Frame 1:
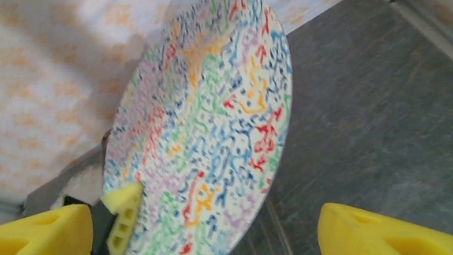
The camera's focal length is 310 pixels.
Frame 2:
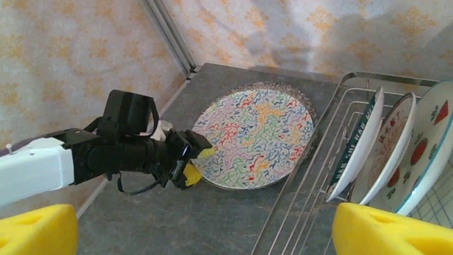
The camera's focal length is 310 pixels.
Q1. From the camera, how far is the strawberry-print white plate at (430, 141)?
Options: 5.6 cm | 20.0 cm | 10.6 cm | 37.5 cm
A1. 37.5 cm

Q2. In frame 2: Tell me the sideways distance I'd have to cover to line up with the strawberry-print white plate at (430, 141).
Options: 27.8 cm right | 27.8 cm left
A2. 27.8 cm right

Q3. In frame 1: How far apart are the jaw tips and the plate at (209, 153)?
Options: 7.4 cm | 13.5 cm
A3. 13.5 cm

